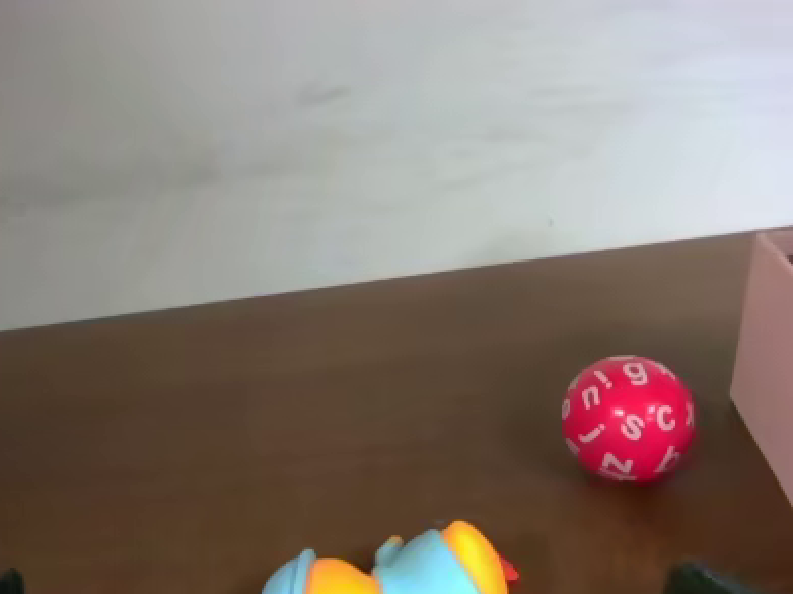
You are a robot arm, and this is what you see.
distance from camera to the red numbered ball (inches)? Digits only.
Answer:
12.5
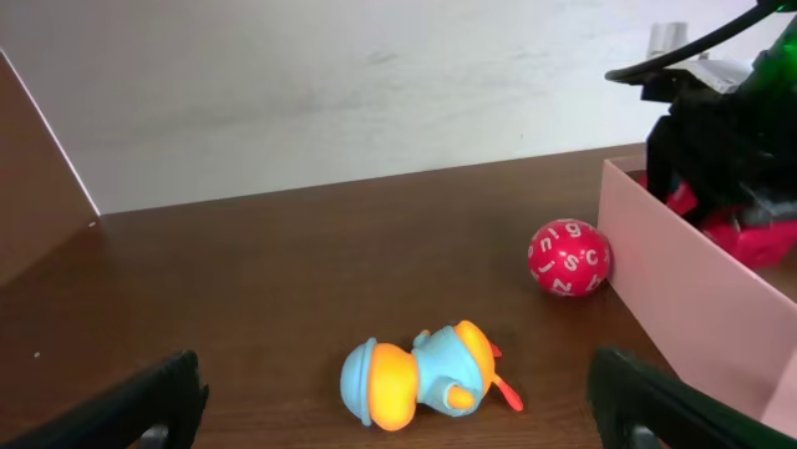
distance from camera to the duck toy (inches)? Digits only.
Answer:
9.8
